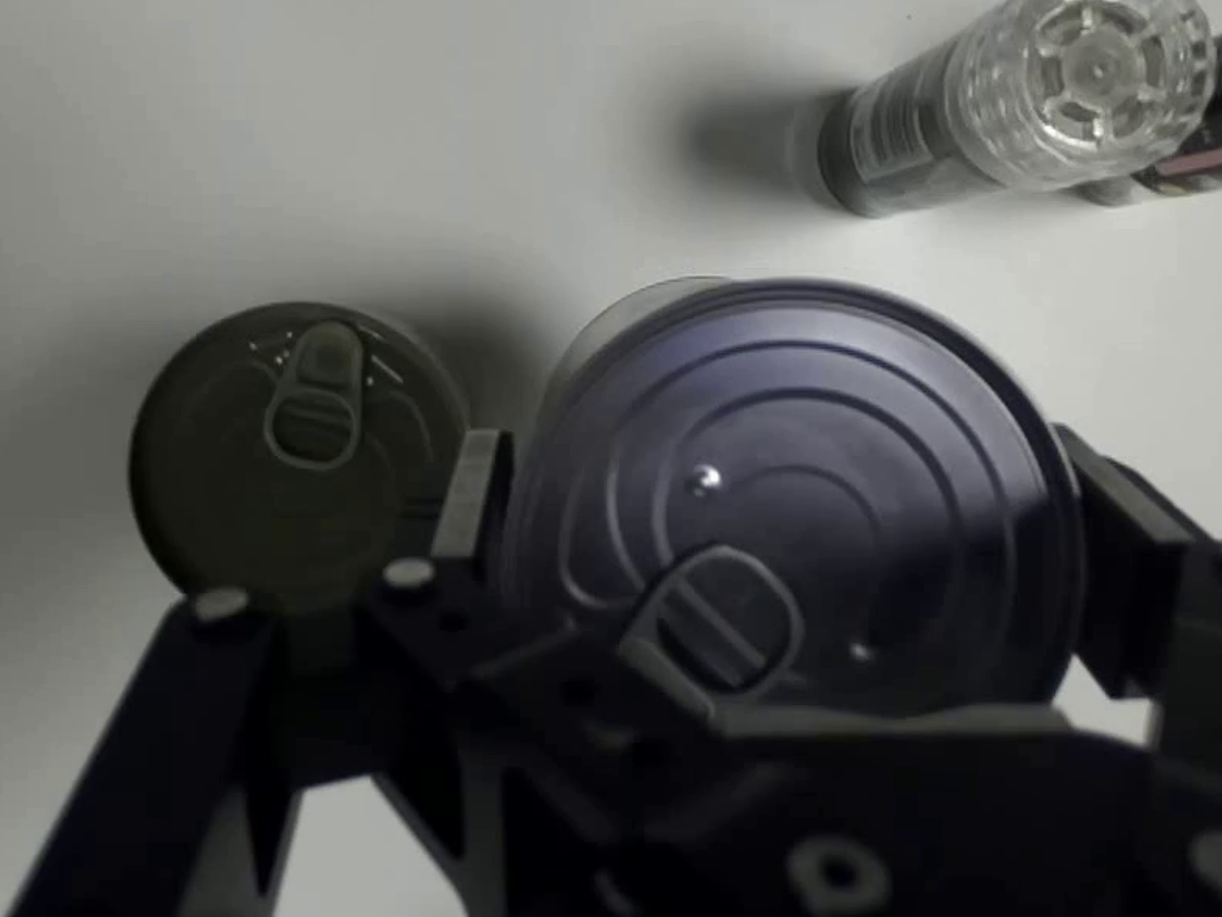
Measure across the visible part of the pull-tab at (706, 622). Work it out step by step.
True size ≈ 2.0 cm
Edges: (660, 577), (767, 683)
Size in the image = √((767 − 660)² + (683 − 577)²) = 151 px
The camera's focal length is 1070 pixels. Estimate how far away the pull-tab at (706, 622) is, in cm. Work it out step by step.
Distance from the camera = focal length × true size / size in the image = 1070 × 2.0 / 151 = 14.2 cm
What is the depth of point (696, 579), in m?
0.148
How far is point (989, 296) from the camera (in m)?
0.353
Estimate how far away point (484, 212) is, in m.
0.340
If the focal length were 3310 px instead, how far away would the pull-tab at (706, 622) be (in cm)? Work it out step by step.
Distance from the camera = focal length × true size / size in the image = 3310 × 2.0 / 151 = 43.8 cm
